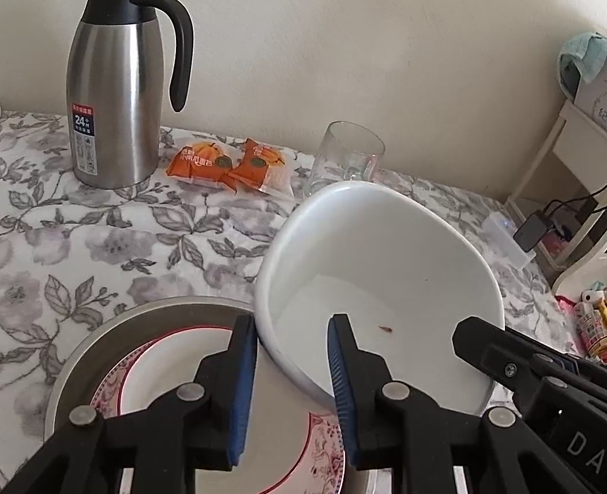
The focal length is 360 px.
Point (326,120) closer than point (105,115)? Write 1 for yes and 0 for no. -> 0
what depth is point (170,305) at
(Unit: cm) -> 26.3 cm
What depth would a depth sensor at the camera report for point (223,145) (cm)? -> 47.5 cm
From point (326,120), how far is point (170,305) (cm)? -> 44.8 cm
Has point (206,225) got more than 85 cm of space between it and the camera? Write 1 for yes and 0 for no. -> 0
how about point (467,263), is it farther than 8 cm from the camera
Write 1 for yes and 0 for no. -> 1
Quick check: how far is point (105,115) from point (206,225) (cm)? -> 17.9 cm
